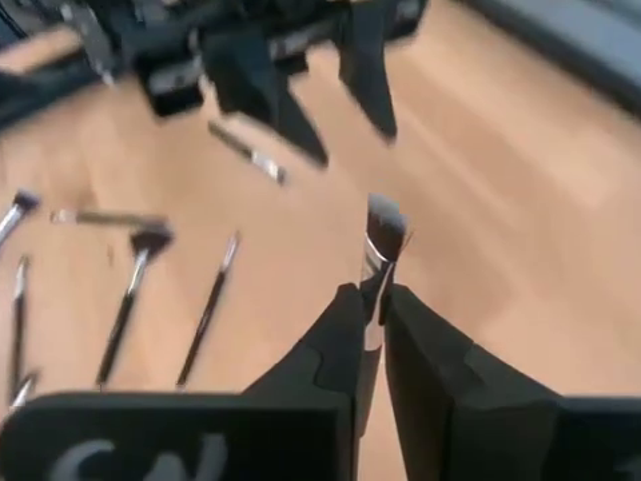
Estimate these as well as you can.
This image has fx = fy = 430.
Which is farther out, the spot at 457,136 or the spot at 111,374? The spot at 457,136.
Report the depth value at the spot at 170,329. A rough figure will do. Approx. 0.39 metres.
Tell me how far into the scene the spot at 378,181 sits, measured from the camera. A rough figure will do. Approx. 0.43 metres.
